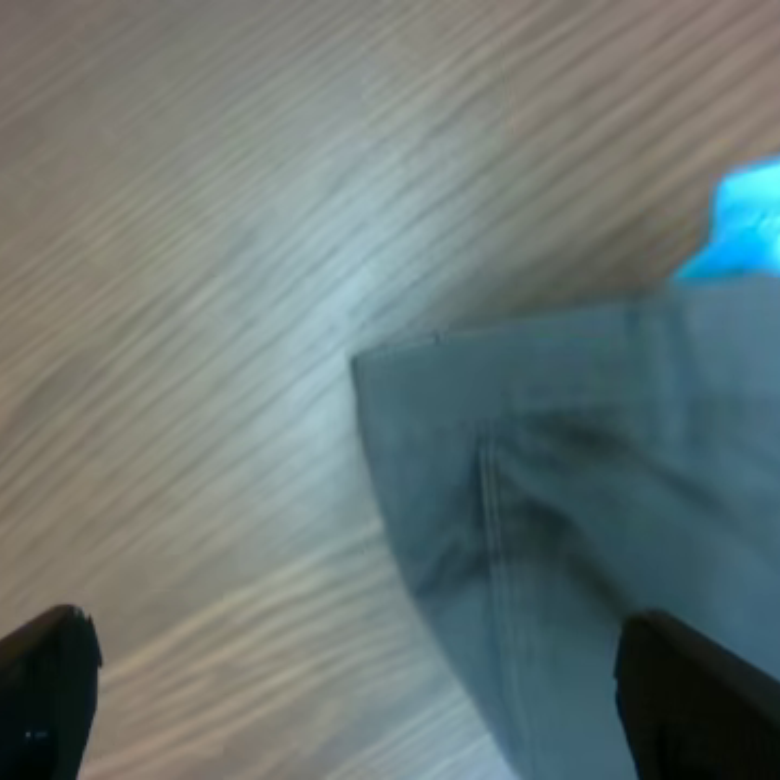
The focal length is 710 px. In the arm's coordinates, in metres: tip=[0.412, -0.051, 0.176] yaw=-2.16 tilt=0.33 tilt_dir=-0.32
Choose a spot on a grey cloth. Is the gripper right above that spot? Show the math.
Grey cloth: pixel (744, 453)
Spot straight below the gripper: (400, 424)
Offset right in the image: about 0.128 m
Offset up in the image: about -0.008 m
Image right, in the arm's axes = (cos(yaw), sin(yaw)) = (cos(-2.16), sin(-2.16)) = (-0.556, -0.831)
Image up, in the arm's axes = (-sin(yaw), cos(yaw)) = (0.831, -0.556)
Move = offset right * image right + offset up * image up = 0.128 * (-0.556, -0.831) + (-0.008) * (0.831, -0.556) = (-0.078, -0.102) m
Goal = tip + move = (0.412, -0.051) + (-0.078, -0.102) = (0.334, -0.153) m
Length of the move = sqrt((-0.078)^2 + (-0.102)^2) = 0.128 m
Lined up (within 0.02 m)? 0.128 >= 0.02, so no
